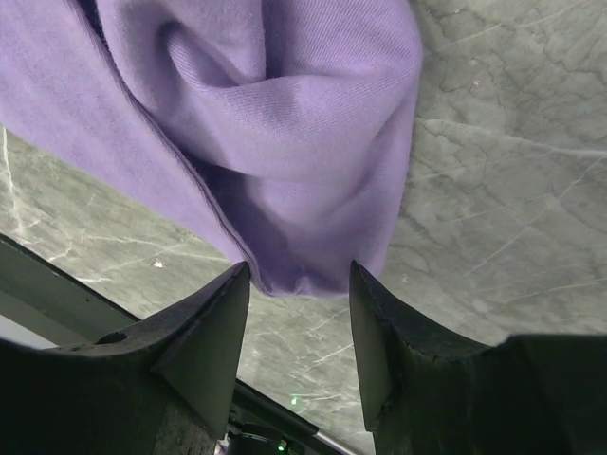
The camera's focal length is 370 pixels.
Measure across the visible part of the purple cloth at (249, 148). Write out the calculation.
Physical size ≈ 12.5 cm
Endpoints: (43, 148), (409, 148)
Apparent size = 409 − 43 = 366 px
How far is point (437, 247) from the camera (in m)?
0.15
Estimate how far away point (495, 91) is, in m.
0.11
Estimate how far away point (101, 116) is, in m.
0.12
